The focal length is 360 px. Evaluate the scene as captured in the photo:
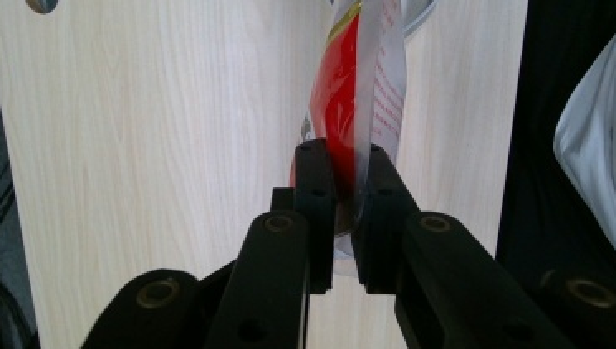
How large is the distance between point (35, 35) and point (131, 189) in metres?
0.210

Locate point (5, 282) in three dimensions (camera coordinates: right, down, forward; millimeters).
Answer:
(-1106, 394, 1325)

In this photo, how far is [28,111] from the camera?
0.443 meters

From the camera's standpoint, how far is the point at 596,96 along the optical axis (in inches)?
13.65

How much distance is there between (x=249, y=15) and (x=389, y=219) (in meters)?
0.341

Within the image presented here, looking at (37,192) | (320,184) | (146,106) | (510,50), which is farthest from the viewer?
(37,192)

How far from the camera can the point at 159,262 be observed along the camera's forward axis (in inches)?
17.79

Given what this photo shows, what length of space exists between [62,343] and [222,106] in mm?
422

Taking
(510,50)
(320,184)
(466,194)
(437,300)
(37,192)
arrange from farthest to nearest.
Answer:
1. (37,192)
2. (466,194)
3. (510,50)
4. (320,184)
5. (437,300)

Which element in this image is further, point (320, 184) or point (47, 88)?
point (47, 88)

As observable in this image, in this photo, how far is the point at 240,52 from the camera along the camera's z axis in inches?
14.80

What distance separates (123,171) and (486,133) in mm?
407

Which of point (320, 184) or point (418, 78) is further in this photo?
point (418, 78)

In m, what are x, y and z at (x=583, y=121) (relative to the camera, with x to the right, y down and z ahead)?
(0.283, -0.054, 0.361)

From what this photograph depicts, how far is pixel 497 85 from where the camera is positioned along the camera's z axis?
33.5cm

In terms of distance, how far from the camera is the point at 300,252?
68 millimetres

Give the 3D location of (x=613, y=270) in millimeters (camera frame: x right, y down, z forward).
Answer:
(348, 109, 403)

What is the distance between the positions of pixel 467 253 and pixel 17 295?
1.727 metres

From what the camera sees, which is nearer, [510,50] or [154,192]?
[510,50]

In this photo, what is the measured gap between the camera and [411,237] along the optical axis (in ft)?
0.238

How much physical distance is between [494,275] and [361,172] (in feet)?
0.140

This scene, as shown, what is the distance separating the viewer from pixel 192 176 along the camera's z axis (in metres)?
0.417

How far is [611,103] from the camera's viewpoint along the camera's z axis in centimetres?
33.5
